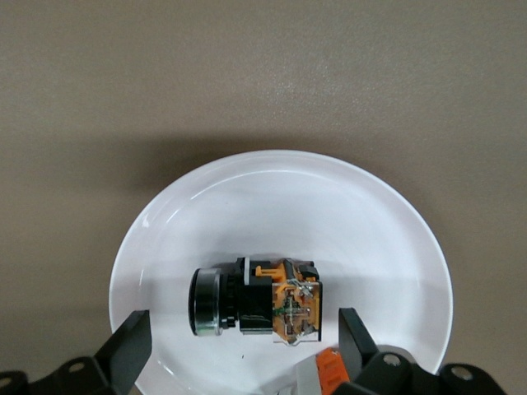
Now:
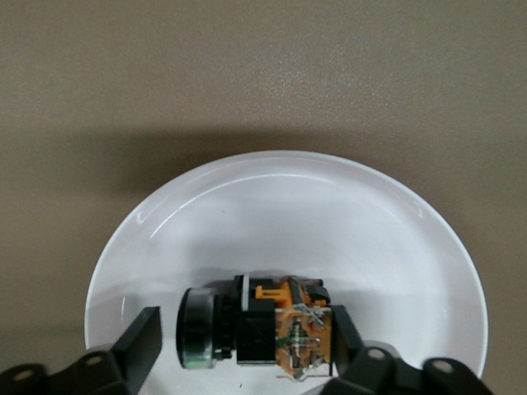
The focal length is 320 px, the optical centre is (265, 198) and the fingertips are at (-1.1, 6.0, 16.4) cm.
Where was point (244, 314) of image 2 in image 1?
[246, 288]
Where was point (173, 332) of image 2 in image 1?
[185, 306]
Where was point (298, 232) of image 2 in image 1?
[292, 220]
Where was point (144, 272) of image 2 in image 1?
[159, 256]
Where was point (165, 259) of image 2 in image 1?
[176, 245]
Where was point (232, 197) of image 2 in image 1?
[234, 190]
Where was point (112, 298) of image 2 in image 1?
[132, 279]
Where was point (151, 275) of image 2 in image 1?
[165, 258]
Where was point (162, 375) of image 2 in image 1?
[175, 347]
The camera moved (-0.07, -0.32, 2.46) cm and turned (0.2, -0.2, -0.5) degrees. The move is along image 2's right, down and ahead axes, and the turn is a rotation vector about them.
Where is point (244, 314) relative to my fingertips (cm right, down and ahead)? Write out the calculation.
In image 1: (246, 288)
Lens distortion: small
Corrected for the turn = (246, 288) rotated by (-0.2, 0.2, 0.5) degrees = (246, 289)
Shift in y = 289 - 314 = -25 px
Pixels from centre = 289 - 198 = 91 px
Depth = (focal length × move down - pixels from centre × move ahead) / shift = (320 × (-0.32) - 91 × 2.46) / (-25) = (-102.4 - 223.86) / (-25) = -326.26 / (-25) = 13.1 cm
Right of the camera = (x - centre x) × depth / focal length = (244 - 265) × 13.1 / 320 = -0.9 cm
Down from the camera = (y - centre y) × depth / focal length = (314 - 198) × 13.1 / 320 = 4.7 cm
From the fingertips = (right, down, depth) - fingertips = (-0.9, 4.7, 13.1) - (-1.1, 6.0, 16.4) = (0.2, -1.3, -3.3) cm
Between the fingers? maybe
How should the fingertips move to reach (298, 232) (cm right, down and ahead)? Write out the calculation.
In image 1: (292, 220)
Lens distortion: small
Corrected for the turn = (292, 220) rotated by (-0.2, 0.2, 0.5) degrees = (293, 221)
Shift in y = 221 - 232 = -11 px
Pixels from centre = 221 - 198 = 23 px
Depth = (focal length × move down - pixels from centre × move ahead) / shift = (320 × (-0.32) - 23 × 2.46) / (-11) = (-102.4 - 56.58) / (-11) = -158.98 / (-11) = 14.5 cm
Right of the camera = (x - centre x) × depth / focal length = (298 - 265) × 14.5 / 320 = 1.5 cm
Down from the camera = (y - centre y) × depth / focal length = (232 - 198) × 14.5 / 320 = 1.5 cm
From the fingertips = (right, down, depth) - fingertips = (1.5, 1.5, 14.5) - (-1.1, 6.0, 16.4) = (2.6, -4.5, -1.9) cm
Between the fingers? no
